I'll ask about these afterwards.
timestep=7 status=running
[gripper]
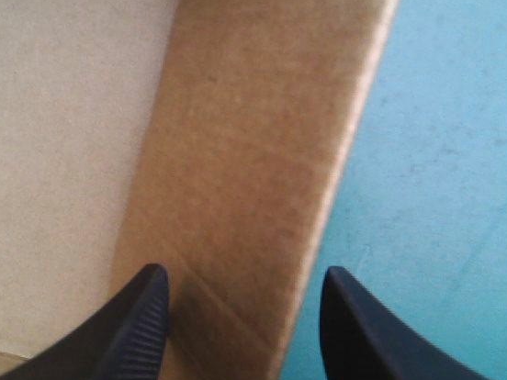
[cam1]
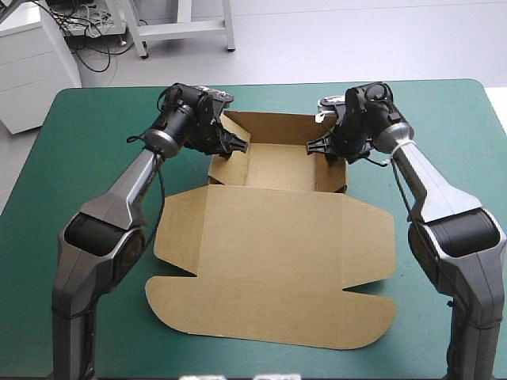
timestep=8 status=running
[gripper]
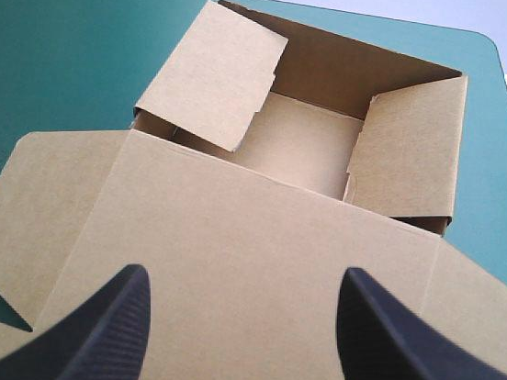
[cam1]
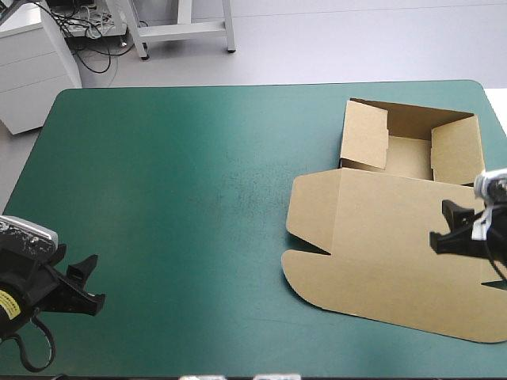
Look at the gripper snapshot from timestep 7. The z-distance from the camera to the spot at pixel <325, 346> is 4.6 in.
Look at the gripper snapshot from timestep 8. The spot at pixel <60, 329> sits 3.4 in from the camera.
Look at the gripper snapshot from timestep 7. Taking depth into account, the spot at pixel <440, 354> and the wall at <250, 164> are 2.2 in apart.
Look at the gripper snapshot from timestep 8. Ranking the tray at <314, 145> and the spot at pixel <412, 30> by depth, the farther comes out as the spot at pixel <412, 30>.
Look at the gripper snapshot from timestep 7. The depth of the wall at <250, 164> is 4.4 in.
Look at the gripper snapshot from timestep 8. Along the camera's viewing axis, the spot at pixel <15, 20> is 23.3 in out.
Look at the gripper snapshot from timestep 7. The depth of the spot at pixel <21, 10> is 7.0 in.
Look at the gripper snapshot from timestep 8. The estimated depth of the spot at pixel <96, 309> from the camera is 3.6 in.
